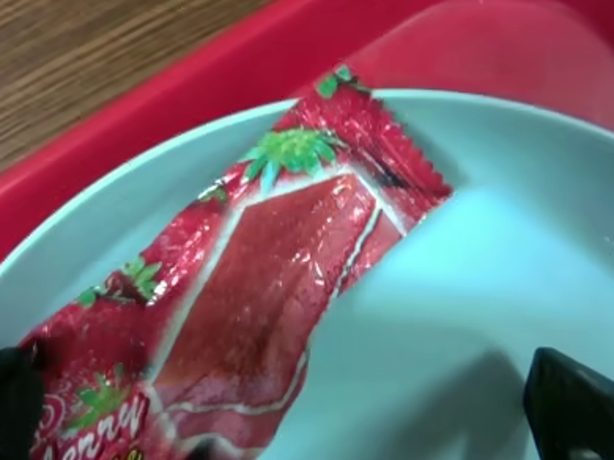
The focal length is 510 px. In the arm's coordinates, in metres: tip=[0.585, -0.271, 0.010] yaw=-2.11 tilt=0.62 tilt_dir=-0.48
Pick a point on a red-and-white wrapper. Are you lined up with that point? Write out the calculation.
Red-and-white wrapper: pixel (249, 287)
Where the gripper would land, going straight down: (277, 374)
Error right in the image ≈ -0.005 m
Error up in the image ≈ 0.017 m
Image right, in the arm's axes = (cos(yaw), sin(yaw)) = (cos(-2.11), sin(-2.11)) = (-0.513, -0.858)
Image up, in the arm's axes = (-sin(yaw), cos(yaw)) = (0.858, -0.513)
Move = error right × image right + error up × image up = -0.005 × (-0.513, -0.858) + 0.017 × (0.858, -0.513) = (0.017, -0.004) m
Goal = tip + move = (0.585, -0.271) + (0.017, -0.004) = (0.602, -0.275) m
Length of the move = √(0.017² + (-0.004)²) = 0.017 m
Lined up (within 0.02 m)? 0.017 < 0.02, so yes
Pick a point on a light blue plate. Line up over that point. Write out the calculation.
Light blue plate: pixel (534, 287)
Where the gripper would land, going straight down: (277, 374)
Error right in the image ≈ 0.049 m
Error up in the image ≈ 0.017 m
Image right, in the arm's axes = (cos(yaw), sin(yaw)) = (cos(-2.11), sin(-2.11)) = (-0.513, -0.858)
Image up, in the arm's axes = (-sin(yaw), cos(yaw)) = (0.858, -0.513)
Move = error right × image right + error up × image up = 0.049 × (-0.513, -0.858) + 0.017 × (0.858, -0.513) = (-0.011, -0.051) m
Goal = tip + move = (0.585, -0.271) + (-0.011, -0.051) = (0.574, -0.322) m
Length of the move = √((-0.011)² + (-0.051)²) = 0.052 m
Lined up before moving (within 0.02 m)? 0.052 ≥ 0.02, so no
